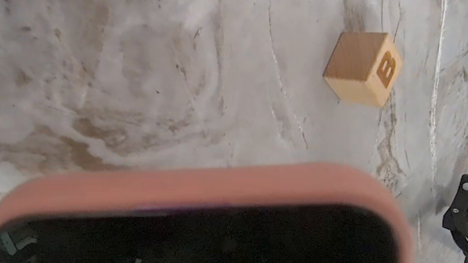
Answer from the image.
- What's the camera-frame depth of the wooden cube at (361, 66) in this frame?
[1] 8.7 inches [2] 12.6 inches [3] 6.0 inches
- 1
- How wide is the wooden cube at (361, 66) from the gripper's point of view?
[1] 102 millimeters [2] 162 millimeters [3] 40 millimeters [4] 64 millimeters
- 3
